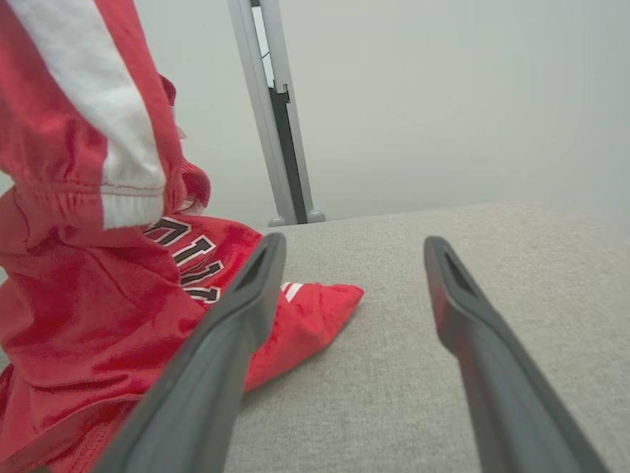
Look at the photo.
Find the distance between point x=607, y=44 and the camera. I need it in millimetres.

It's 544 millimetres away.

point x=85, y=390 or point x=236, y=11 nearer to camera

It's point x=85, y=390.

What is the distance between the camera and point x=324, y=188 (millimetres)?

It's roughly 722 millimetres from the lens.

